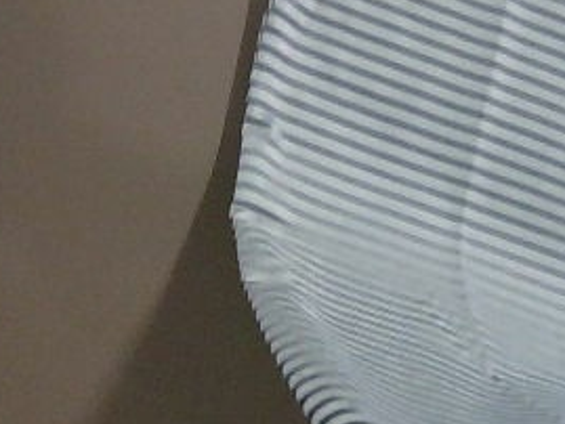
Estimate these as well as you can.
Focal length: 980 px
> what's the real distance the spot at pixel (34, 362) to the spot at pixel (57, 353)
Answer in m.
0.008 meters.
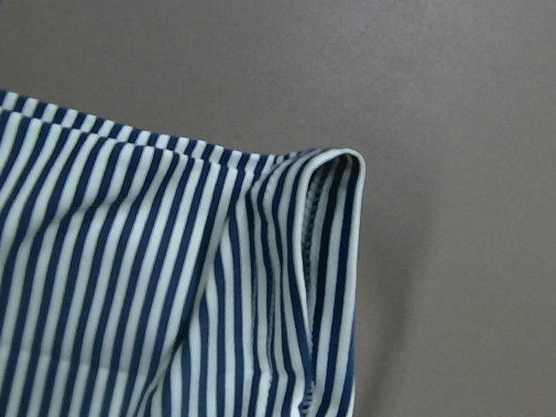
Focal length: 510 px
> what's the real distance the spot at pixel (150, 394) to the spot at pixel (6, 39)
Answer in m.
0.119 meters.
